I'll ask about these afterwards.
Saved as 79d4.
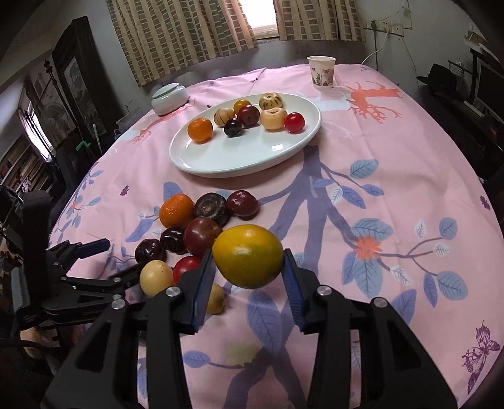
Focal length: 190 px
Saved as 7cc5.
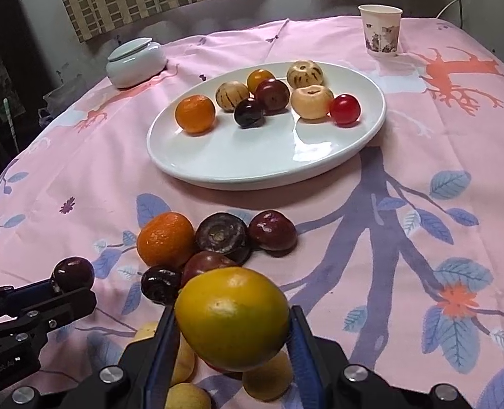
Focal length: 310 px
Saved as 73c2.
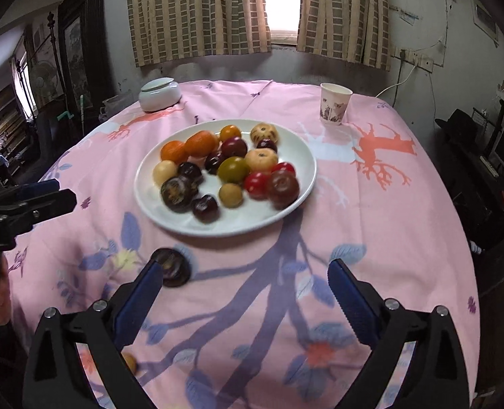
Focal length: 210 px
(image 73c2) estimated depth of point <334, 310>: 162 millimetres
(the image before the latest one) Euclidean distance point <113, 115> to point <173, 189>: 310 millimetres
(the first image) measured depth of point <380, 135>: 232 millimetres
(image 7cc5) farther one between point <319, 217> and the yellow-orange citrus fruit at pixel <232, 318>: point <319, 217>
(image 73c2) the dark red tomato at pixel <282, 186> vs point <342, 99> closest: the dark red tomato at pixel <282, 186>
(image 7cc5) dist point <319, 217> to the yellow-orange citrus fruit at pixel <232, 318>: 149 millimetres
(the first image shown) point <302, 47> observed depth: 821 millimetres
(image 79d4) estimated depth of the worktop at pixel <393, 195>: 172 millimetres
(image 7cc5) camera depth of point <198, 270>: 182 millimetres
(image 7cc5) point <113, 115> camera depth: 507 millimetres
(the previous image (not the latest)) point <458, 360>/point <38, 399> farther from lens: point <458, 360>
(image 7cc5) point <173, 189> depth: 295 millimetres
